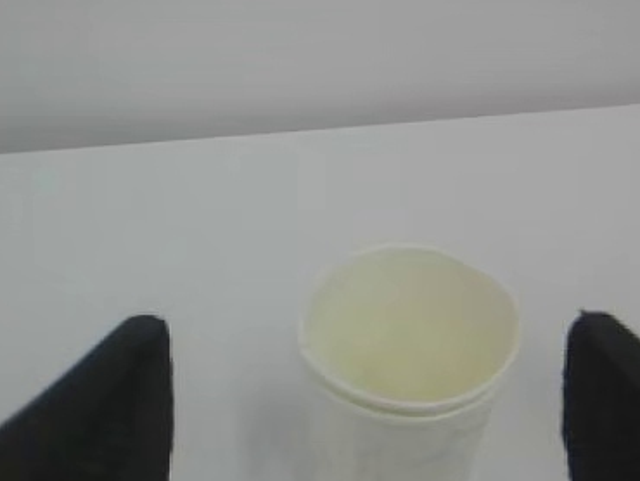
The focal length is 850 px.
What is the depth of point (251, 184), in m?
0.474
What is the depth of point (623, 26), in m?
0.563
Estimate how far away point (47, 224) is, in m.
0.433
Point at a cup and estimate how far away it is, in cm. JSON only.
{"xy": [409, 333], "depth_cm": 30.5}
